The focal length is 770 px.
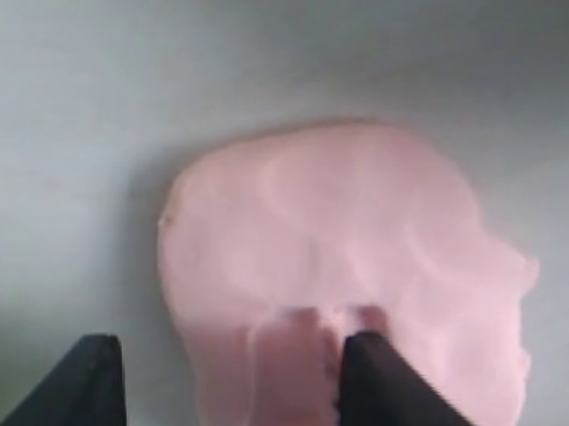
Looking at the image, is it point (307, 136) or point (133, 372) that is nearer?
point (307, 136)

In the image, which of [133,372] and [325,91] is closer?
[325,91]

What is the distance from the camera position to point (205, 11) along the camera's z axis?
0.116 metres

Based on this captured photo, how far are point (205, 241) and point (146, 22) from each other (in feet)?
0.115

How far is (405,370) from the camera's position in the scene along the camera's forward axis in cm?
10.4

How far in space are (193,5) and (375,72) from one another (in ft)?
0.098

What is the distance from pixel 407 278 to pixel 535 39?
0.041 meters

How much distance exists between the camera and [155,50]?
118 millimetres

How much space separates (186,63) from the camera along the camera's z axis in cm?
11.9

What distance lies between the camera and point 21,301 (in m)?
0.137

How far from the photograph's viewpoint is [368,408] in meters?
0.102

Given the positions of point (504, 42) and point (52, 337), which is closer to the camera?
point (504, 42)

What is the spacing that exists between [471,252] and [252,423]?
4.4 cm

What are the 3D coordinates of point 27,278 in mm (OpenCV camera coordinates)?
(-46, 12, 135)

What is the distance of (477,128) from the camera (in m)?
0.123

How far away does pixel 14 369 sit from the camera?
143 mm

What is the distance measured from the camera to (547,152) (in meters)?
0.125

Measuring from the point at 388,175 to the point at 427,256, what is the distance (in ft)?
0.046

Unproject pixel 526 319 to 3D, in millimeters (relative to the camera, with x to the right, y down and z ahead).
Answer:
(41, 18, 137)

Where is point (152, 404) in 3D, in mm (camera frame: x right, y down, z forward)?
(-25, 36, 146)

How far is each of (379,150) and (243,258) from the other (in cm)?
2.7
